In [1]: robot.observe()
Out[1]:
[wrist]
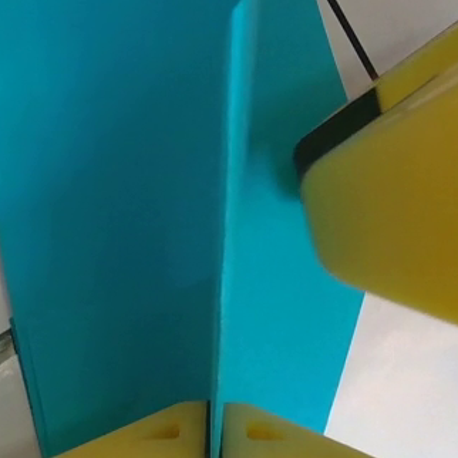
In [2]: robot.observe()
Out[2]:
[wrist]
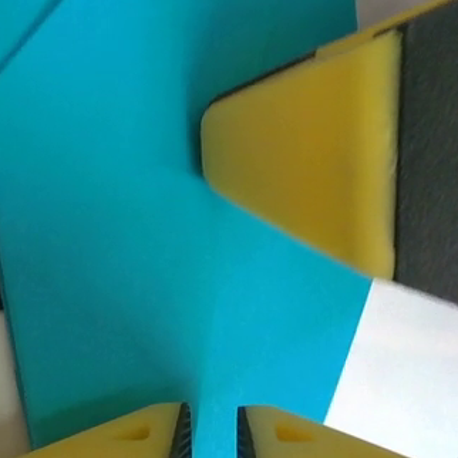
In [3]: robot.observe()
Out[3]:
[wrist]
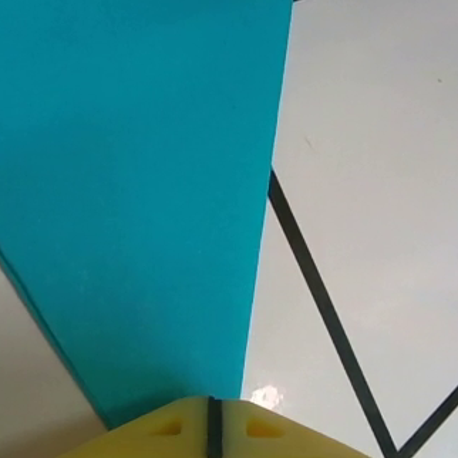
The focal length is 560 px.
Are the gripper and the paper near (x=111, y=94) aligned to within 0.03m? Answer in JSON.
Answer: {"estimate": false}
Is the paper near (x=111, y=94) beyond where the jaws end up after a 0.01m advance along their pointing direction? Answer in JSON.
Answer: {"estimate": true}
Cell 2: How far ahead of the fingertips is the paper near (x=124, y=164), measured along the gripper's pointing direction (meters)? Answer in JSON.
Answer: {"estimate_m": 0.021}
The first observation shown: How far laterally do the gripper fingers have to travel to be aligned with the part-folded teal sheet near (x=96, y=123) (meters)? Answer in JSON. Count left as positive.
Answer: {"left_m": 0.023}
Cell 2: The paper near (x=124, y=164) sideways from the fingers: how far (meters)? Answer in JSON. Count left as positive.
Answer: {"left_m": 0.015}
